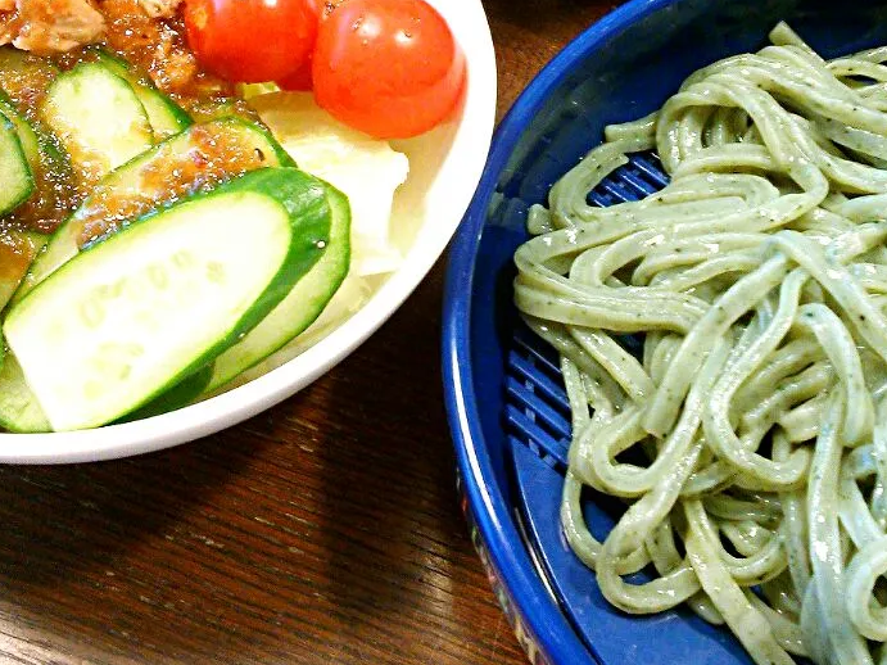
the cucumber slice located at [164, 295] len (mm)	57
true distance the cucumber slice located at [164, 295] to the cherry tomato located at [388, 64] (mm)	59
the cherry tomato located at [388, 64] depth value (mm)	287
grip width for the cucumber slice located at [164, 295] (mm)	26
